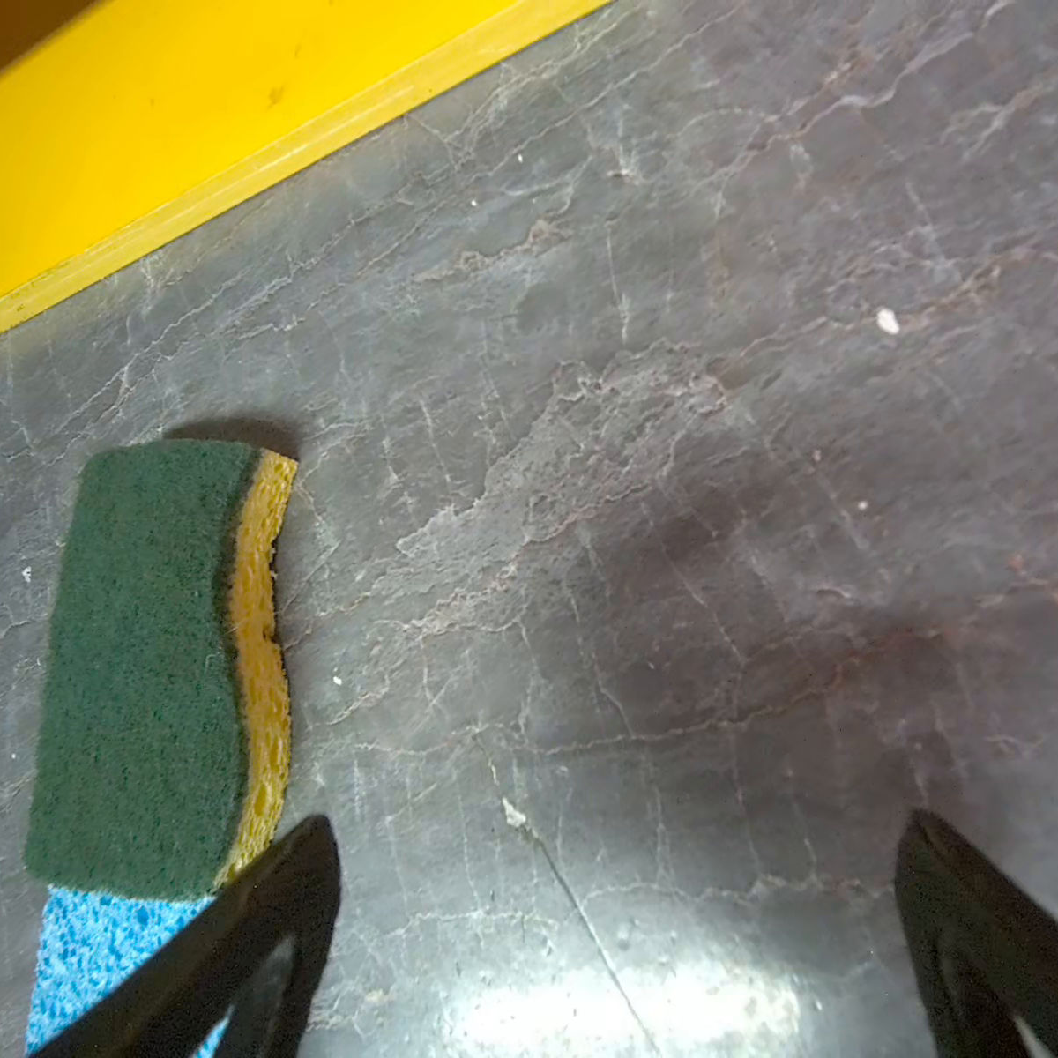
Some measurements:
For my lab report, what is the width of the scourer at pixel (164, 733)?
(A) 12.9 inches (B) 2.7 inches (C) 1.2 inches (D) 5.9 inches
B

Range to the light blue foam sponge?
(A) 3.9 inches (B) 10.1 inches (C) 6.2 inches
C

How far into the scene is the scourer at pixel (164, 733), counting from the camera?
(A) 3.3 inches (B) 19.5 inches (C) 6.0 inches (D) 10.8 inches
C

